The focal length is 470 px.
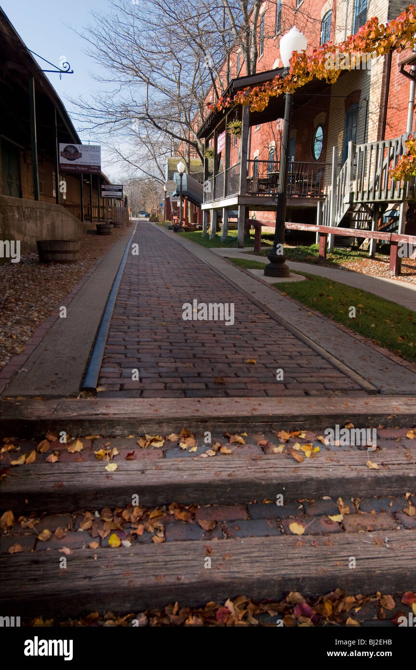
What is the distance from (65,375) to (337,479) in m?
2.44

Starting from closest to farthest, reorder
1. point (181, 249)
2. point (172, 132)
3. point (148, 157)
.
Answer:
point (181, 249) → point (172, 132) → point (148, 157)

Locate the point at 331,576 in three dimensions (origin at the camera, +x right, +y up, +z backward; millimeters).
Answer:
(680, -1333, -2584)

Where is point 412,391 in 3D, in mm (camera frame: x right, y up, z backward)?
(1818, -498, -4160)

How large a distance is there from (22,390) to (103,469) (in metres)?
1.18

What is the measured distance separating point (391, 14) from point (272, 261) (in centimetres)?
945

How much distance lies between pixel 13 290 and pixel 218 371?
15.0ft

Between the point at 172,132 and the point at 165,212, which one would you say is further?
the point at 165,212

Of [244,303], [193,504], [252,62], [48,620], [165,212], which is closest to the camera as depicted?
[48,620]

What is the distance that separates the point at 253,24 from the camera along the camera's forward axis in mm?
23656

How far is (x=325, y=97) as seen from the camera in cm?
1841

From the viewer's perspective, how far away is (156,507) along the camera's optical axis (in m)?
2.96

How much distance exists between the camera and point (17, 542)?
262 centimetres

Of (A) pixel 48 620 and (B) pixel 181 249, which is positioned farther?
(B) pixel 181 249

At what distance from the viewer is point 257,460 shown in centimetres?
323

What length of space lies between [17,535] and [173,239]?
68.7ft

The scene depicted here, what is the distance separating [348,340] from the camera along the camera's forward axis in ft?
18.8

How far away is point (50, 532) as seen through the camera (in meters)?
2.70

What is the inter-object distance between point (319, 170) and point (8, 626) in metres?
18.7

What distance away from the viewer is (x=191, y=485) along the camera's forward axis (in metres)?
2.98

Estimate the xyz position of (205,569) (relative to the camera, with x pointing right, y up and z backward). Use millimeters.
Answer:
(-16, -1273, -2545)

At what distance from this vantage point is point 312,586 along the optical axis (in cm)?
258
